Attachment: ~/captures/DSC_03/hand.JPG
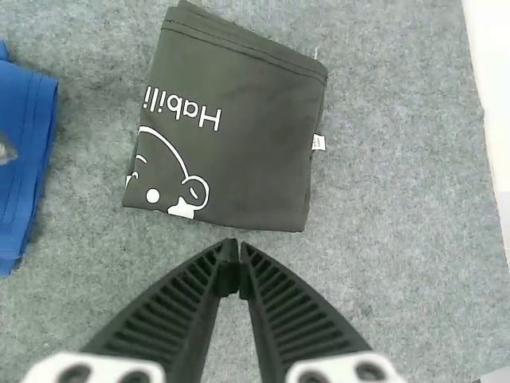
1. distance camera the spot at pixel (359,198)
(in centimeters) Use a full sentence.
The distance between the lens and the spot at pixel (359,198) is 36.9 cm.
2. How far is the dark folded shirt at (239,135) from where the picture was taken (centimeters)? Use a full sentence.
The distance from the camera to the dark folded shirt at (239,135) is 31.8 cm.
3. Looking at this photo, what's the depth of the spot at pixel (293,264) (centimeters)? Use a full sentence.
The spot at pixel (293,264) appears at a camera distance of 34.1 cm.
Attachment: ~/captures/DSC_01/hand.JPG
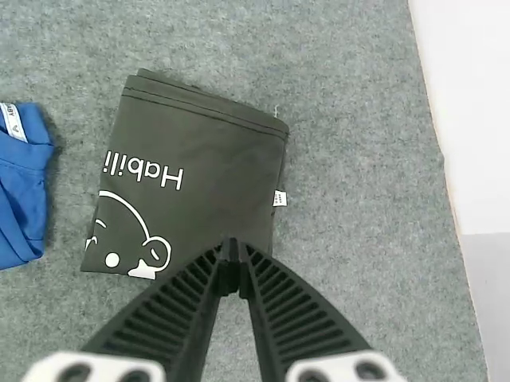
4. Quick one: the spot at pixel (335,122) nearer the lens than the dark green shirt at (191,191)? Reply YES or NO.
NO
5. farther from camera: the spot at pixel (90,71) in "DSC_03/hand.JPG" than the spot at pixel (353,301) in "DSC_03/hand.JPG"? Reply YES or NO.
NO
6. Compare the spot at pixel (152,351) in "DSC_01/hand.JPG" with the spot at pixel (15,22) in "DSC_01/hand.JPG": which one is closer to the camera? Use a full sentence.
Of the spot at pixel (15,22) in "DSC_01/hand.JPG" and the spot at pixel (152,351) in "DSC_01/hand.JPG", the one nearer the lens is the spot at pixel (152,351) in "DSC_01/hand.JPG".
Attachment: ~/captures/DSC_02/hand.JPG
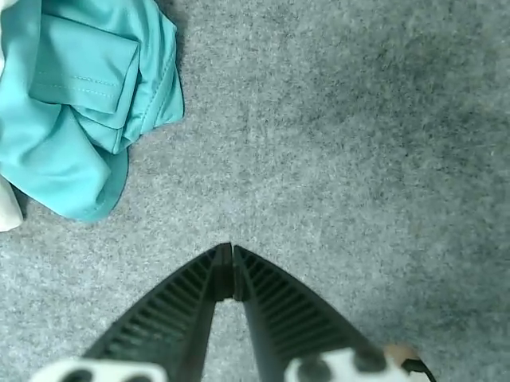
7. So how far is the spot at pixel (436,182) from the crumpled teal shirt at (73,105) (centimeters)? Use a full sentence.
The distance separating the spot at pixel (436,182) and the crumpled teal shirt at (73,105) is roughly 22.2 cm.
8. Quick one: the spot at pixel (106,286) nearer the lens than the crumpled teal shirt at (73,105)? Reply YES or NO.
NO
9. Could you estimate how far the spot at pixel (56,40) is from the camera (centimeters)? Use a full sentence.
The spot at pixel (56,40) has a depth from the camera of 19.0 cm.
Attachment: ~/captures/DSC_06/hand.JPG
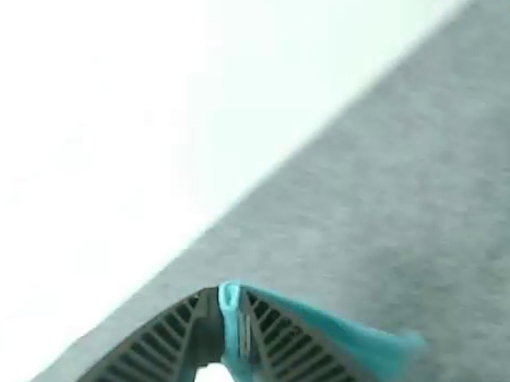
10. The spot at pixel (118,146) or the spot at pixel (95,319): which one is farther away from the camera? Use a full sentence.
Between the spot at pixel (95,319) and the spot at pixel (118,146), the one that lies farther from the camera is the spot at pixel (95,319).
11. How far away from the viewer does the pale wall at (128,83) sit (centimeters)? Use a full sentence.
The estimated depth of the pale wall at (128,83) from the camera is 44.4 cm.
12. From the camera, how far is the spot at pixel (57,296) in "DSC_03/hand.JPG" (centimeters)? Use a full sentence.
As far as I can tell, the spot at pixel (57,296) in "DSC_03/hand.JPG" is 27.7 cm from the camera.
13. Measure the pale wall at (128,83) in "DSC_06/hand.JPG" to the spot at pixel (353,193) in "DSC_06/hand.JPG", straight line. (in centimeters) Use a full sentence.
The pale wall at (128,83) in "DSC_06/hand.JPG" and the spot at pixel (353,193) in "DSC_06/hand.JPG" are 25.8 cm apart.
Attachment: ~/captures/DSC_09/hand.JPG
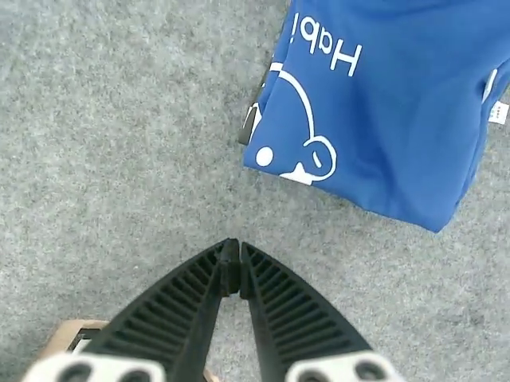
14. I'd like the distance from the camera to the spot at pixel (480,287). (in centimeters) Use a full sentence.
From the viewpoint of this photo, the spot at pixel (480,287) is 30.0 cm away.
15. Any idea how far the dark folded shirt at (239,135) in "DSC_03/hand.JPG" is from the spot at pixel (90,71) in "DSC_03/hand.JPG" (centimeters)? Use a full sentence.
Measured point to point, the dark folded shirt at (239,135) in "DSC_03/hand.JPG" and the spot at pixel (90,71) in "DSC_03/hand.JPG" are 13.4 cm apart.
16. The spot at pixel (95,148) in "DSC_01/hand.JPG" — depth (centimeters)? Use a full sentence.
The estimated depth of the spot at pixel (95,148) in "DSC_01/hand.JPG" from the camera is 31.1 cm.
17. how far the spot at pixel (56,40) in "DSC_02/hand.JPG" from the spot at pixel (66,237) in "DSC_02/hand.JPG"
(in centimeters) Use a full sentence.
distance from the spot at pixel (56,40) in "DSC_02/hand.JPG" to the spot at pixel (66,237) in "DSC_02/hand.JPG" is roughly 13.4 cm
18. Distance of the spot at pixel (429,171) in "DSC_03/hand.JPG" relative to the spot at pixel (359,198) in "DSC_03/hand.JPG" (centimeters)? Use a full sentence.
The actual distance between the spot at pixel (359,198) in "DSC_03/hand.JPG" and the spot at pixel (429,171) in "DSC_03/hand.JPG" is close to 9.5 cm.
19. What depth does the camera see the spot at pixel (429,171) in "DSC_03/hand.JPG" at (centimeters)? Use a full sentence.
As far as I can tell, the spot at pixel (429,171) in "DSC_03/hand.JPG" is 39.9 cm from the camera.
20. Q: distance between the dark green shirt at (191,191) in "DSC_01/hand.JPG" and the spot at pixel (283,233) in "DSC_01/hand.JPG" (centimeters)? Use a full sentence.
The 3D distance between the dark green shirt at (191,191) in "DSC_01/hand.JPG" and the spot at pixel (283,233) in "DSC_01/hand.JPG" comes to 10.3 cm.
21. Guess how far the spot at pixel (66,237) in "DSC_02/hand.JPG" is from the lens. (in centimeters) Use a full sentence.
From where the picture was taken, the spot at pixel (66,237) in "DSC_02/hand.JPG" is about 25.7 cm away.
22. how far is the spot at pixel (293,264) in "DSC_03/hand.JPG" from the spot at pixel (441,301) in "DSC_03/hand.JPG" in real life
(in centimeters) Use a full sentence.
The actual distance between the spot at pixel (441,301) in "DSC_03/hand.JPG" and the spot at pixel (293,264) in "DSC_03/hand.JPG" is close to 17.9 cm.
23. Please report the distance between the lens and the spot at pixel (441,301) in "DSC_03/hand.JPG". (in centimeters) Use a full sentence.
The camera sees the spot at pixel (441,301) in "DSC_03/hand.JPG" at a depth of 39.0 cm.
